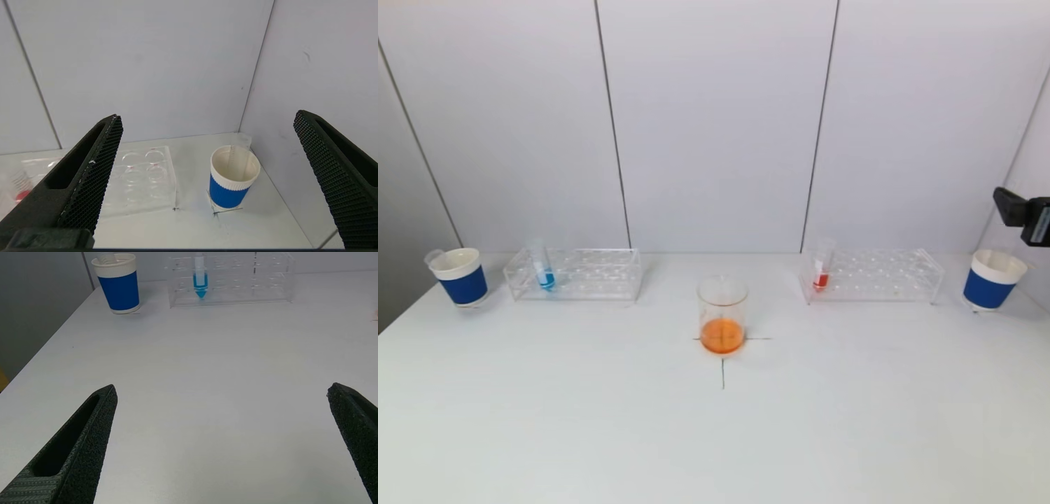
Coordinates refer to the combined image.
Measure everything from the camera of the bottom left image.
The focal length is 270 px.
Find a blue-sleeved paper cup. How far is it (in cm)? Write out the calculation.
Location: (119, 283)
Opposite edges: (100, 284), (137, 281)
Span in the image = sqrt((137 - 100)^2 + (284 - 281)^2) = 37 px
True span: about 6.6 cm
Distance = focal length * true span / span in the image = 270 * 6.6 / 37 = 48.2 cm
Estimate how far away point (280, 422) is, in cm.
28.5
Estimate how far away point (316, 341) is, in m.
0.407
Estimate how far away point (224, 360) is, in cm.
37.9
